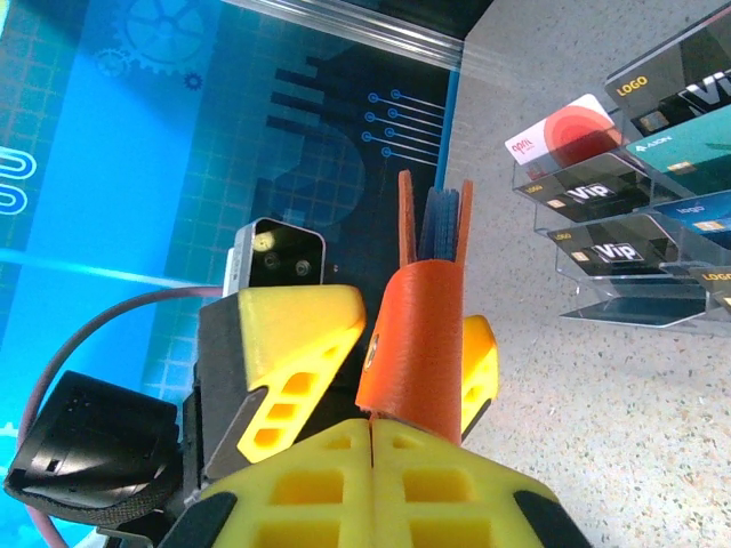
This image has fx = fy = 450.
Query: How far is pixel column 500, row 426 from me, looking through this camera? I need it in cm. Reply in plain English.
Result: In camera coordinates, pixel column 500, row 426 has a depth of 44.3 centimetres.
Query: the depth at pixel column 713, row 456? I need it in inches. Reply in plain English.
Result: The distance from the camera to pixel column 713, row 456 is 9.5 inches.
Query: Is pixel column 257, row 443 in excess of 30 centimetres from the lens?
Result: no
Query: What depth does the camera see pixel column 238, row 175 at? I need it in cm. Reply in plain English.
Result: In this image, the depth of pixel column 238, row 175 is roughly 73.3 centimetres.
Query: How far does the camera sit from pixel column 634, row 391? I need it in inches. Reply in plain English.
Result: The depth of pixel column 634, row 391 is 11.8 inches.
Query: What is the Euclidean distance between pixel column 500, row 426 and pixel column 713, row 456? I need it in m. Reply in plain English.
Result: The direct distance between pixel column 500, row 426 and pixel column 713, row 456 works out to 0.215 metres.
